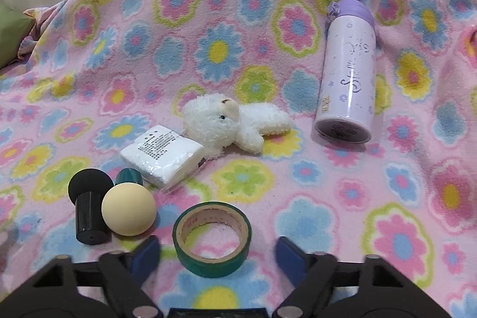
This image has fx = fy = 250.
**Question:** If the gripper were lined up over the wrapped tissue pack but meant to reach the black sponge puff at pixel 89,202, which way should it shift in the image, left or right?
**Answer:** left

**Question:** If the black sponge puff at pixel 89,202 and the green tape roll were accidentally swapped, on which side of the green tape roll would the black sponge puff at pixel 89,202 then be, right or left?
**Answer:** right

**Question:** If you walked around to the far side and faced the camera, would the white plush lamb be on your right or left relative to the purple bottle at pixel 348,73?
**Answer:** right

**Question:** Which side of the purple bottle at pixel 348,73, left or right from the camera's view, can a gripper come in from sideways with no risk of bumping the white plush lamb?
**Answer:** right

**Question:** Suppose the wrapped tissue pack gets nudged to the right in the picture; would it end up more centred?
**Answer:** yes

